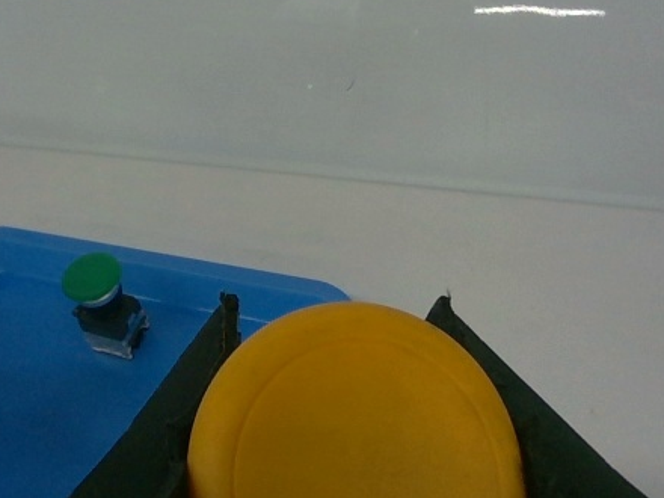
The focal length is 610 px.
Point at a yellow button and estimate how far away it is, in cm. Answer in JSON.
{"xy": [349, 421], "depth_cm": 6.6}
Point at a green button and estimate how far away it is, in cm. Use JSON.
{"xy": [91, 278], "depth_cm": 37.9}
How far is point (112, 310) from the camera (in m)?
0.39
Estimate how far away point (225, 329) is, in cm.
8.8
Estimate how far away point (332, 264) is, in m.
0.47
